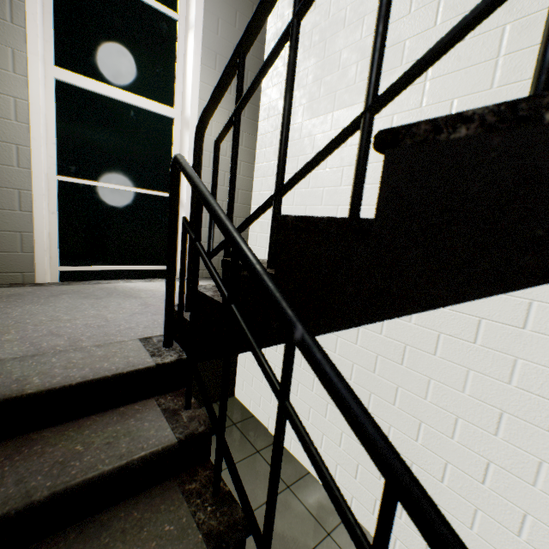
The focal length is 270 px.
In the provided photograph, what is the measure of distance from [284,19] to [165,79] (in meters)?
1.44

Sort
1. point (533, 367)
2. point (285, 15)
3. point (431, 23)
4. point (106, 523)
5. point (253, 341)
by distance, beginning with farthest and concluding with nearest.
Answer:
point (285, 15), point (431, 23), point (533, 367), point (106, 523), point (253, 341)

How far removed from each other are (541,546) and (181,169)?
8.79 feet

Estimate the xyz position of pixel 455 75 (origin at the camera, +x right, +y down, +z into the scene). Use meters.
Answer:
(1.15, -1.26, 1.75)

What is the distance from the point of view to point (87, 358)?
123cm

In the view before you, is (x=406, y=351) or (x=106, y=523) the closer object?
(x=106, y=523)

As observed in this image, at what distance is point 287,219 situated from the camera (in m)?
0.77

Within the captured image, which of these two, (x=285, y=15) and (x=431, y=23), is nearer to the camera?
(x=431, y=23)

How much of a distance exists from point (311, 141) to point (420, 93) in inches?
40.4

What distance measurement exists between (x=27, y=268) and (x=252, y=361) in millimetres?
2493

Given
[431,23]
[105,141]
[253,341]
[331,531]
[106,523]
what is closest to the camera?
[253,341]

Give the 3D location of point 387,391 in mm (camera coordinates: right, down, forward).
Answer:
(883, 916, 2148)

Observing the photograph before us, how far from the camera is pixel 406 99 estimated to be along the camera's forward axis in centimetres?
199

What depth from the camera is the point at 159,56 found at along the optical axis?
108 inches

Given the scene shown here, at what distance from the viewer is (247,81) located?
10.4 ft

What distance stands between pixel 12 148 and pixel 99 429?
230cm

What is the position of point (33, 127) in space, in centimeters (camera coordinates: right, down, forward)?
(-187, -114, 213)

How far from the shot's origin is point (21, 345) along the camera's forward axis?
129cm

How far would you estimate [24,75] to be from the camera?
6.78 feet

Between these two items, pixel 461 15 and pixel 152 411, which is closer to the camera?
pixel 152 411

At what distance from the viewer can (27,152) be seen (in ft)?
7.06

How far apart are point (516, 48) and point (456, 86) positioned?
294 millimetres

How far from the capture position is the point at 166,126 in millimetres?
2908
